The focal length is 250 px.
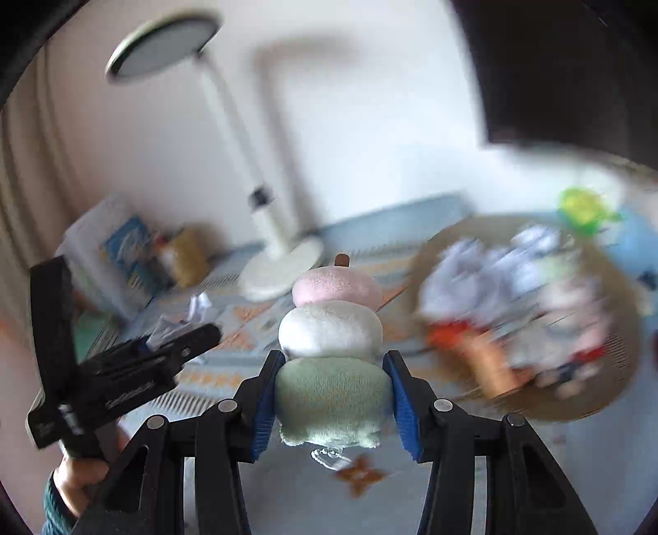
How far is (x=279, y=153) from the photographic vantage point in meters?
0.410

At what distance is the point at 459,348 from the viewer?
0.651 feet

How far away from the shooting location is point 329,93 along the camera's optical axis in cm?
32.6

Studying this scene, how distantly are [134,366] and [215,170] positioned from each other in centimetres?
45.0

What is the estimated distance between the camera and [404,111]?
32.9cm

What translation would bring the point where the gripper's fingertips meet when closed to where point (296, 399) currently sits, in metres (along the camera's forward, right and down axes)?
(-0.037, -0.015, 0.006)

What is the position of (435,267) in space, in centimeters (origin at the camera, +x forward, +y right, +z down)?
(26.2, 11.4, -2.6)

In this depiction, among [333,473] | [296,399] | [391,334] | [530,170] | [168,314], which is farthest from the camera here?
[168,314]

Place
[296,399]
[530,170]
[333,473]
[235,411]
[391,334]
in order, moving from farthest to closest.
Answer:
1. [530,170]
2. [391,334]
3. [333,473]
4. [296,399]
5. [235,411]

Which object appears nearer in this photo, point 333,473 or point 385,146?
point 333,473

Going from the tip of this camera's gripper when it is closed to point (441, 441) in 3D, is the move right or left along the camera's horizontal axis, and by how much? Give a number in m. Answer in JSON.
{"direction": "right", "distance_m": 0.031}

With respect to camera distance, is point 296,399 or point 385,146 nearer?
point 296,399

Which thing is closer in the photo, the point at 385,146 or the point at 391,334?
the point at 391,334

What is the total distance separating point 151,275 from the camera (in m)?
0.558

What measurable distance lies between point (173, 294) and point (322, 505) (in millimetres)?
559

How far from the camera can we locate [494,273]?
0.230 m

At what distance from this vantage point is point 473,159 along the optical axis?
35.7 centimetres

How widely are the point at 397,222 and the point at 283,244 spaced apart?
0.213 metres

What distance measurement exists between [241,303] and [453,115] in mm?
489

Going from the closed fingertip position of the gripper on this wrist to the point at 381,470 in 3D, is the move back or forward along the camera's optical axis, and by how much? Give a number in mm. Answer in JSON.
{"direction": "forward", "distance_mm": 44}

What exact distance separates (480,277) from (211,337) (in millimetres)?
251

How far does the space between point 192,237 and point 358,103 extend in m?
0.438

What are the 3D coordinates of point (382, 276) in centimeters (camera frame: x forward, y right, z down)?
(36.5, 7.5, -2.2)

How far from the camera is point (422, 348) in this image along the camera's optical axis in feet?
0.841

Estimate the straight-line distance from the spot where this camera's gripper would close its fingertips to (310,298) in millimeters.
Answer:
37

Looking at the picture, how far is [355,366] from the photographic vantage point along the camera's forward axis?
0.099 metres

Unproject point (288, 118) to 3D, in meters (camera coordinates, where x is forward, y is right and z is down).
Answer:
(0.363, -0.075, -0.301)
